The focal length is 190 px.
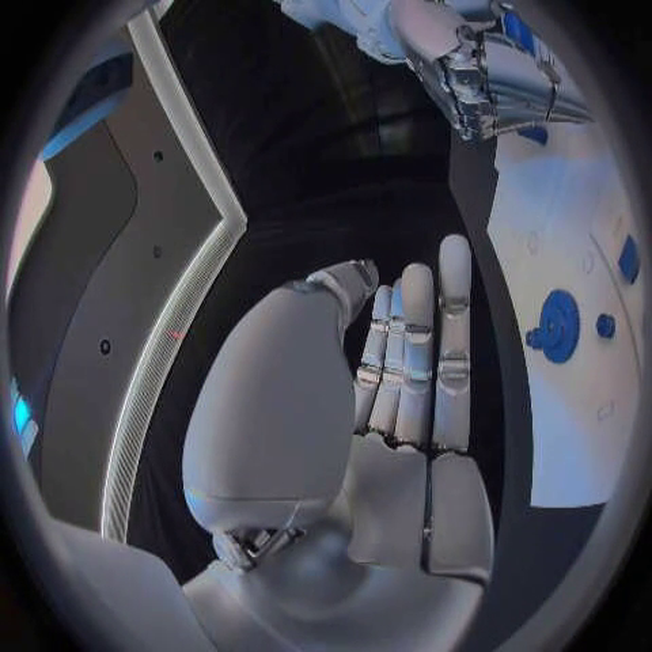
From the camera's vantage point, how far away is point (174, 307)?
0.999 metres

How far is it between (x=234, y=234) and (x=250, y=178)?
39.1 cm

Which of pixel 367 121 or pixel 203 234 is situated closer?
pixel 367 121

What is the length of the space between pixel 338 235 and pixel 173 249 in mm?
1159

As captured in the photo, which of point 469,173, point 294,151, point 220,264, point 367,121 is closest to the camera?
point 469,173

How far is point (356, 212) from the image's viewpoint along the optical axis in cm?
82.1

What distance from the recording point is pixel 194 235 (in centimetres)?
109.6

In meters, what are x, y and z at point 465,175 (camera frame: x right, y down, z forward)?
(0.403, -0.353, 0.381)

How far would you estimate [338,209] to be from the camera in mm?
899

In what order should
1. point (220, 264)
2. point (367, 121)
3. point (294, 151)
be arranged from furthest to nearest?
point (220, 264) → point (294, 151) → point (367, 121)

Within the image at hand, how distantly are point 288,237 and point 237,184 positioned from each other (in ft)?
2.563

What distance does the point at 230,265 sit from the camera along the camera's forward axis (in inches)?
48.07

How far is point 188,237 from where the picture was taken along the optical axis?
1.054 meters

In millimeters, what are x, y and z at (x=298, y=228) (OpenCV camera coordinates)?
(-175, -449, 998)

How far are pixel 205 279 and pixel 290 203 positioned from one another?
76.6cm

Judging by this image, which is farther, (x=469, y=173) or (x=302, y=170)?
(x=302, y=170)

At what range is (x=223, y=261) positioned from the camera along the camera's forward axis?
127.7 centimetres

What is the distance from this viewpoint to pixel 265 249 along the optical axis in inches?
42.28

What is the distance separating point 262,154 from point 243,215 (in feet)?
1.793

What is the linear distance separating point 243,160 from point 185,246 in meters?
0.654

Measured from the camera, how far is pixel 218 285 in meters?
1.175

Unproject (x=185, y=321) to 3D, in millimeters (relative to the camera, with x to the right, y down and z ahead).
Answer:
(-1006, -26, 1061)

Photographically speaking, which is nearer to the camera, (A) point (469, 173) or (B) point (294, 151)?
(A) point (469, 173)
